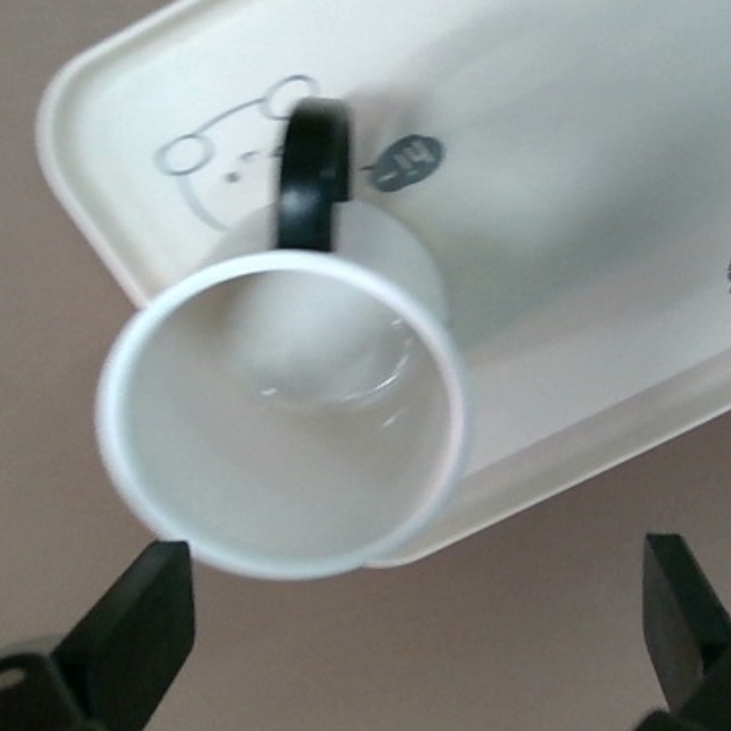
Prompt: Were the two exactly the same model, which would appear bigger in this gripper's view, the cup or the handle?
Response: The handle

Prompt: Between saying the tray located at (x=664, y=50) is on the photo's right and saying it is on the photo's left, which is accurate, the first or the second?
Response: The first

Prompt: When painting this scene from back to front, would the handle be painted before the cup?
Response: No

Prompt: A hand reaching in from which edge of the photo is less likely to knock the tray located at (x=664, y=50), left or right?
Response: Left

